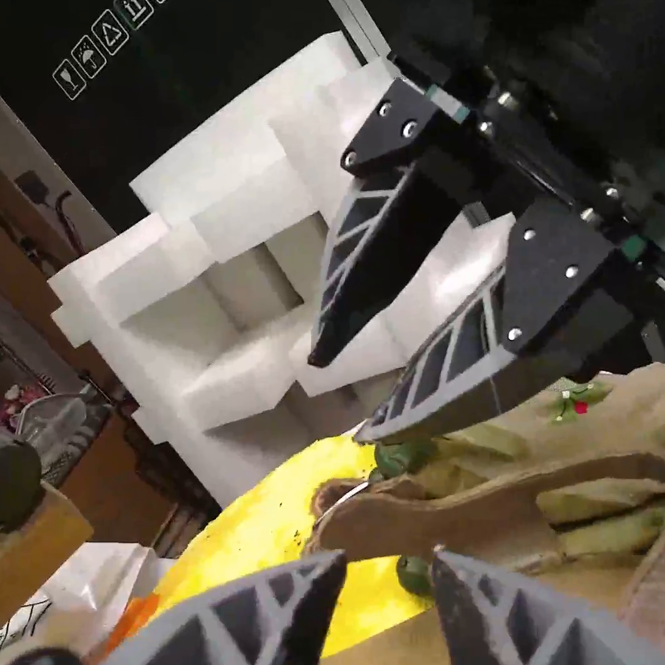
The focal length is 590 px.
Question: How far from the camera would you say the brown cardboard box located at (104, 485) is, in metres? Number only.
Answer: 1.77

